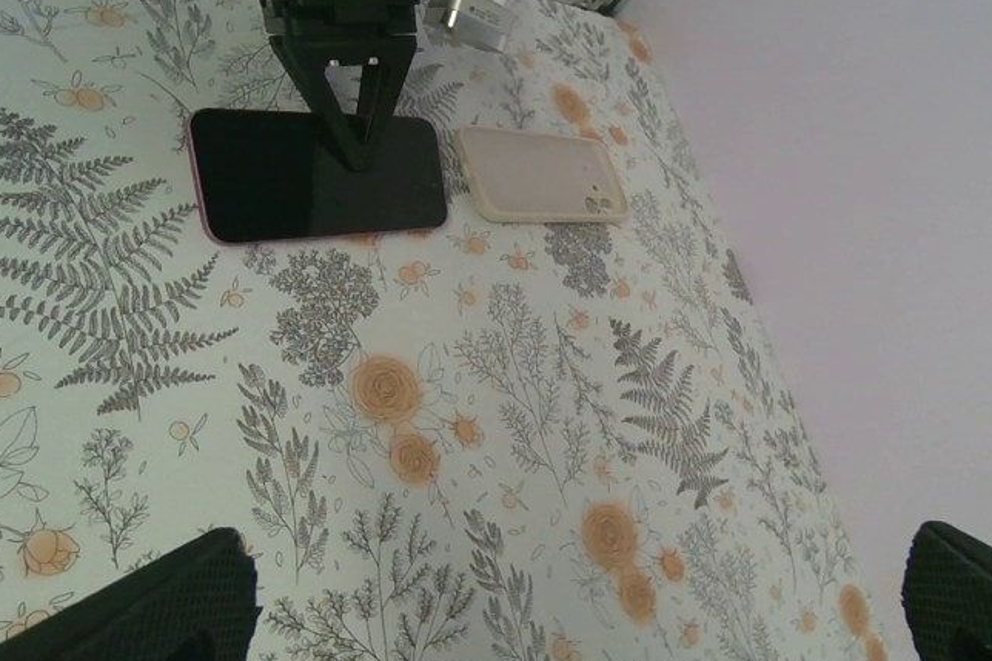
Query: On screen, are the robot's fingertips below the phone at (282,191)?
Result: yes
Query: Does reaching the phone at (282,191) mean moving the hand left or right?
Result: left
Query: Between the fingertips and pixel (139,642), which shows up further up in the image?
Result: the fingertips
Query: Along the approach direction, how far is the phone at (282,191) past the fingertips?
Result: 29 cm
